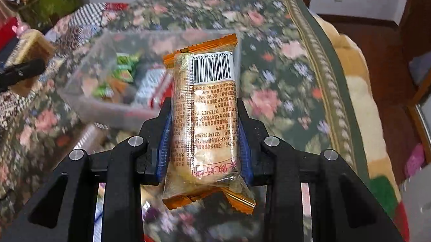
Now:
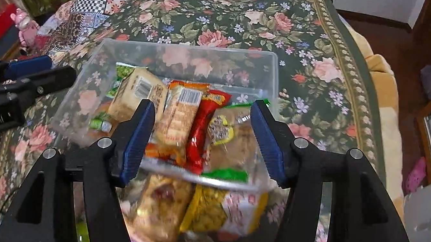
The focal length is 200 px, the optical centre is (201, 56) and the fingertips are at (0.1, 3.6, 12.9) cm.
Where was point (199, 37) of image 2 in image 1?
[183, 32]
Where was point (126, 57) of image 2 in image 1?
[123, 50]
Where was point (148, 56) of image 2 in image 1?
[141, 48]
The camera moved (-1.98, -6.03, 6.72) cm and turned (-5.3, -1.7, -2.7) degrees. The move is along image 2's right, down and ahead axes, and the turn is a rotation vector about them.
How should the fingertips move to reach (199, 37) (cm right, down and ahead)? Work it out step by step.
Match in image 1: (183, 32)
Lens distortion: small
Corrected for the turn = (183, 32) rotated by (5.3, 1.7, 2.7) degrees = (190, 12)
Shift in y = 12 - 37 = -25 px
Pixels from centre = 12 - 56 = -44 px
Depth = (focal length * move down - pixels from centre * move ahead) / shift = (200 * (-6.03) - (-44) * 6.72) / (-25) = (-1206 - (-295.68)) / (-25) = -910.32 / (-25) = 36.4 cm
Right of the camera = (x - centre x) * depth / focal length = (199 - 201) * 36.4 / 200 = -0.4 cm
Down from the camera = (y - centre y) * depth / focal length = (37 - 56) * 36.4 / 200 = -3.5 cm
From the fingertips = (right, down, depth) - fingertips = (-0.4, -3.5, 36.4) - (0.1, 3.6, 12.9) = (-0.5, -7.1, 23.5) cm
Between the fingers? no
